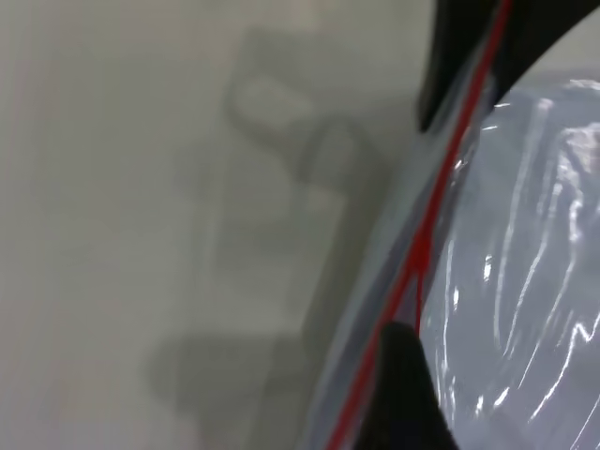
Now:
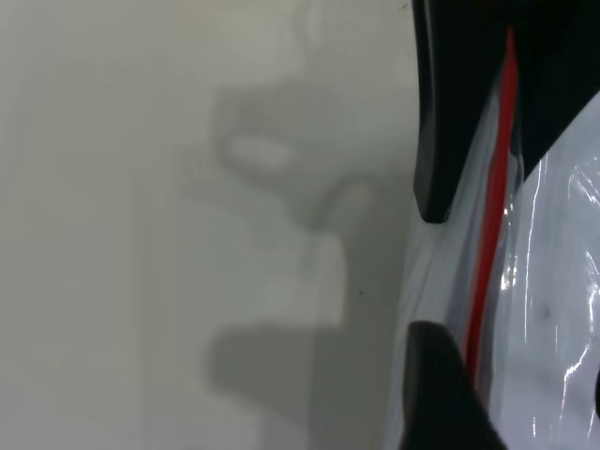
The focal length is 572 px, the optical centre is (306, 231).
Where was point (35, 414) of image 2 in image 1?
[15, 347]
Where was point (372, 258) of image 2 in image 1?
[344, 232]
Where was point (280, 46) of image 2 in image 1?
[277, 33]
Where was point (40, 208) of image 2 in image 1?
[38, 157]
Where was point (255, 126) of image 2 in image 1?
[248, 102]
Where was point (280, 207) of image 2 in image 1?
[265, 179]
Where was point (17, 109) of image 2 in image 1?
[23, 62]
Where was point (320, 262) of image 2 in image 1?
[296, 231]
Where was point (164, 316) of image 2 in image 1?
[147, 267]
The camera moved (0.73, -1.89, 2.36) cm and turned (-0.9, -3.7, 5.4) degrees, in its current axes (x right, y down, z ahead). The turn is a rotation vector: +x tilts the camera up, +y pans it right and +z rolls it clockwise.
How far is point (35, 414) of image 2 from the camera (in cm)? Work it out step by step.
Match in image 1: (15, 347)
Lens distortion: small
With the camera's turn undone = (15, 347) rotated by (0.9, 3.7, -5.4) degrees = (72, 359)
Parallax in y = 359 - 414 = -55 px
Pixels from centre = 359 - 231 = 128 px
Depth = (focal length * move down - pixels from centre * move ahead) / parallax = (572 * (-1.89) - 128 * 2.36) / (-55) = (-1081.08 - 302.08) / (-55) = -1383.16 / (-55) = 25.1 cm
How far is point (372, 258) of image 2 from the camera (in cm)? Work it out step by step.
Match in image 1: (344, 232)
Lens distortion: small
With the camera's turn undone = (344, 232) rotated by (0.9, 3.7, -5.4) degrees = (381, 218)
Parallax in y = 218 - 258 = -40 px
Pixels from centre = 218 - 231 = -13 px
Depth = (focal length * move down - pixels from centre * move ahead) / parallax = (572 * (-1.89) - (-13) * 2.36) / (-40) = (-1081.08 - (-30.68)) / (-40) = -1050.4 / (-40) = 26.3 cm
